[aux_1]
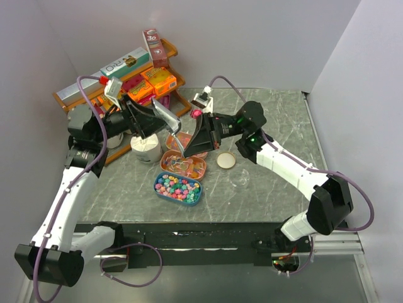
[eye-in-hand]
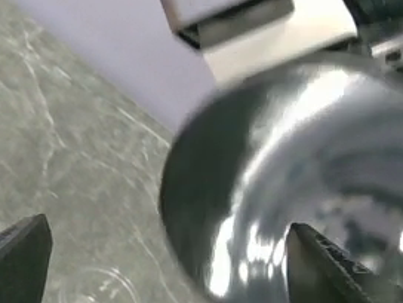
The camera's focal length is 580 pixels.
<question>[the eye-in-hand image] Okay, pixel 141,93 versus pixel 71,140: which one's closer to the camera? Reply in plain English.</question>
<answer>The closer one is pixel 71,140.</answer>
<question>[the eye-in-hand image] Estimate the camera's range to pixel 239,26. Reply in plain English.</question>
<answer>Maybe 22.1 cm.</answer>
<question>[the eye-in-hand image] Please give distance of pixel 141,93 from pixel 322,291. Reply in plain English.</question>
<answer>Best guess: 85.6 cm.</answer>
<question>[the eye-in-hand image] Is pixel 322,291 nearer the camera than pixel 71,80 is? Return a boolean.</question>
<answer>True</answer>
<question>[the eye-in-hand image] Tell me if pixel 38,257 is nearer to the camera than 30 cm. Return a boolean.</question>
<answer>True</answer>
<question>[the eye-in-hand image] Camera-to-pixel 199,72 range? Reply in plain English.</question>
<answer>That's 89.8 cm.</answer>
